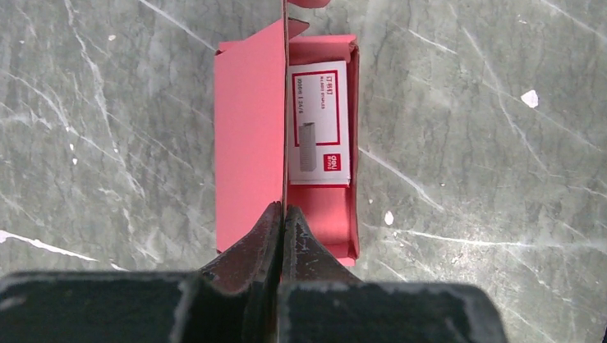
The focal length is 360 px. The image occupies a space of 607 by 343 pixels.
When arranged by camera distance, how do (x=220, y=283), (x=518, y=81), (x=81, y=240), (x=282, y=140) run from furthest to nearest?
(x=81, y=240) → (x=518, y=81) → (x=282, y=140) → (x=220, y=283)

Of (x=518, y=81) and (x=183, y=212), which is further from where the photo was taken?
(x=183, y=212)

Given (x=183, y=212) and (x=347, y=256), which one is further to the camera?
(x=183, y=212)

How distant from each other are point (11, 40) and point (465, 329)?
34.7 centimetres

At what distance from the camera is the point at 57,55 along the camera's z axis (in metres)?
0.255

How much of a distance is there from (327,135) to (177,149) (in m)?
0.109

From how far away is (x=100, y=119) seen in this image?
25.2 centimetres

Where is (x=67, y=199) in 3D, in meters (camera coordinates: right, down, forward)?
(-0.176, 0.021, 0.262)

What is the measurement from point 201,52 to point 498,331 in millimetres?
241

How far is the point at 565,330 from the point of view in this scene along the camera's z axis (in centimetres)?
20.8

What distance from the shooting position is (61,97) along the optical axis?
0.843ft

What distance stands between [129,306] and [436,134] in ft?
0.683

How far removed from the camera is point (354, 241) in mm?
216

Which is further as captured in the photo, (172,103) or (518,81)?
(172,103)

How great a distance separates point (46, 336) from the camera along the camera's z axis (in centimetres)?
3.1

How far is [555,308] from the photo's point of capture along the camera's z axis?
0.684 feet

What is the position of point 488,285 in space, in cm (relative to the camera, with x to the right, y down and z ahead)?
(11.2, 6.9, 21.4)

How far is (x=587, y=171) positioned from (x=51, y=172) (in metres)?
0.357

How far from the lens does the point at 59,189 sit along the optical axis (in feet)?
0.860

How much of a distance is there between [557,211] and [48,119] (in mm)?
347

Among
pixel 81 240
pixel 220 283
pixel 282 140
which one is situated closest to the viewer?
pixel 220 283

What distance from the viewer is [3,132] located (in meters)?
0.268

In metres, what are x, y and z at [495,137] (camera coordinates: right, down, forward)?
(0.113, -0.020, 0.208)
